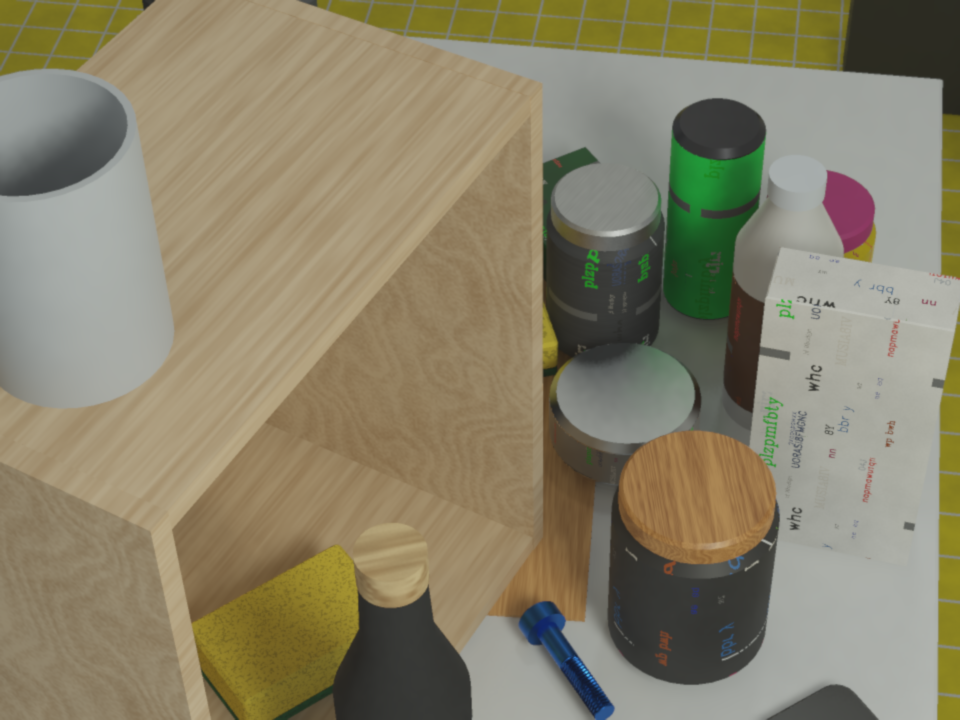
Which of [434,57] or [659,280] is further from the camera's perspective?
[659,280]

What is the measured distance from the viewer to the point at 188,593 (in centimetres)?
107.9

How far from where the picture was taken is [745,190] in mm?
1157

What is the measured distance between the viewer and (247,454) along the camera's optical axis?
3.763 ft

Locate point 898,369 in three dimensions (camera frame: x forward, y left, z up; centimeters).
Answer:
(99.6, -20.4, -0.5)

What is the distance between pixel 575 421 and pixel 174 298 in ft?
1.218

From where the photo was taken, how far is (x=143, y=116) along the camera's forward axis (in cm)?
88.1

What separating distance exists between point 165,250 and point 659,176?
56.3 cm

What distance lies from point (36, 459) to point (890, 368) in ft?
1.452

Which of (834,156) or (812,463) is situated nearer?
(812,463)

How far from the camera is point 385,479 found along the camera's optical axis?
3.713 ft

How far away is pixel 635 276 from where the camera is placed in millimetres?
1151

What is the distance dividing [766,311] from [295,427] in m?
0.296

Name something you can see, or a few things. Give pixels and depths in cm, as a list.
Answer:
- jar (692, 557): 97.1 cm
- bolt (549, 634): 105.0 cm

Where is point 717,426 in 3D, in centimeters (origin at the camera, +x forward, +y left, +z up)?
(117.0, -13.6, -3.8)

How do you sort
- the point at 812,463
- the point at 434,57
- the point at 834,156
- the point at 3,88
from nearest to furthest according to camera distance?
the point at 3,88
the point at 434,57
the point at 812,463
the point at 834,156

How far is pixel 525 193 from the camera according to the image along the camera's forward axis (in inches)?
36.45

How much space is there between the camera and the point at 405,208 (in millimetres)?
836
